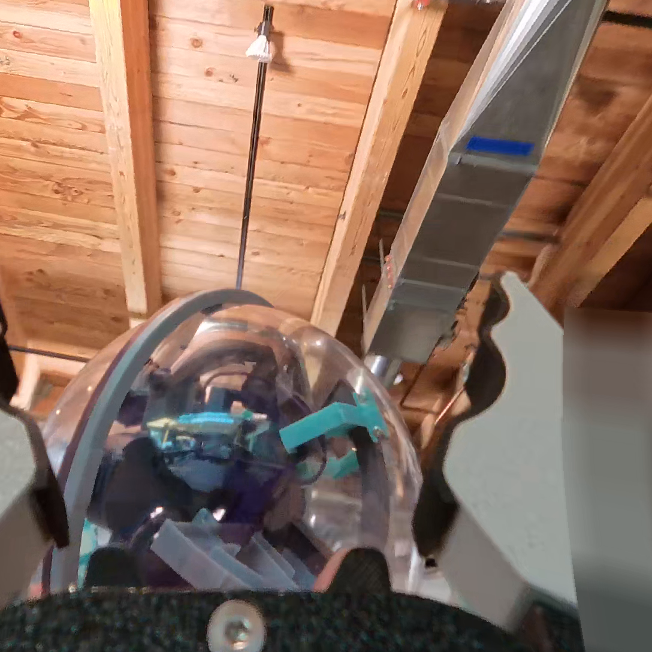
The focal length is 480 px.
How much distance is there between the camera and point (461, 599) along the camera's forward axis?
0.246 ft

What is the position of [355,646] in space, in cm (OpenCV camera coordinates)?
(0.2, 3.2, 5.2)

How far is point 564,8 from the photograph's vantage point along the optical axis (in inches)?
57.81

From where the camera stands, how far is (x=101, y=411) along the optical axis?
0.125 meters

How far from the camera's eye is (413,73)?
198.8 cm

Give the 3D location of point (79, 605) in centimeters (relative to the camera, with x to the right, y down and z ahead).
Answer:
(-2.7, 3.0, 5.0)

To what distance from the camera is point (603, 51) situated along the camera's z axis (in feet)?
7.662

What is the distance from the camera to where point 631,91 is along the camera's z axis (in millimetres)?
2468

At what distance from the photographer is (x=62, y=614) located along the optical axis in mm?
48

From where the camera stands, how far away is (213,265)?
324.1 cm

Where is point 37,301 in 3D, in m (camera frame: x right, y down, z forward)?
(-2.377, -0.210, 3.525)

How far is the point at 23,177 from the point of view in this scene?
2699 millimetres
